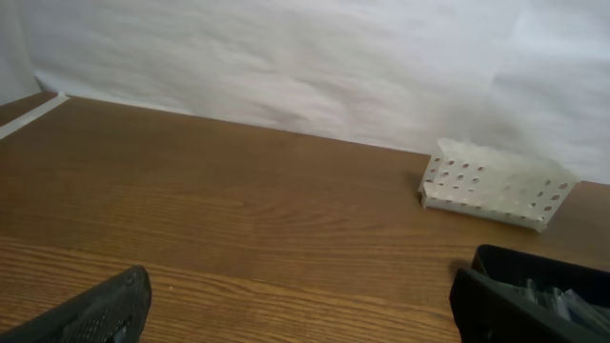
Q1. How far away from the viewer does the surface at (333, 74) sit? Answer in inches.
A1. 22.3 inches

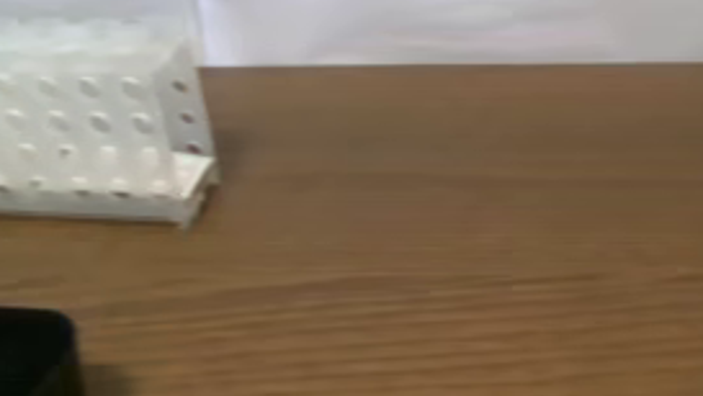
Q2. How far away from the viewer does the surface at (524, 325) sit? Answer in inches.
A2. 14.6 inches

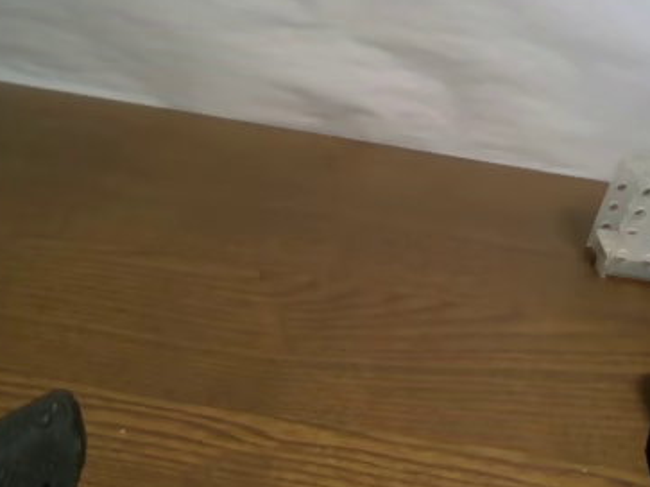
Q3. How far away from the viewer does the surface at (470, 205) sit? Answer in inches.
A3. 21.1 inches

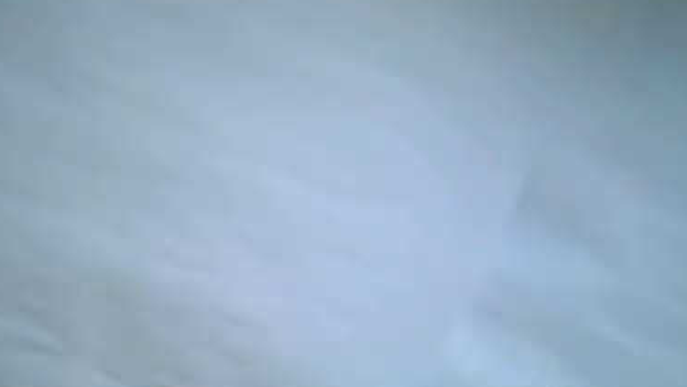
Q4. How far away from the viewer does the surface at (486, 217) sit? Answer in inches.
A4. 25.7 inches

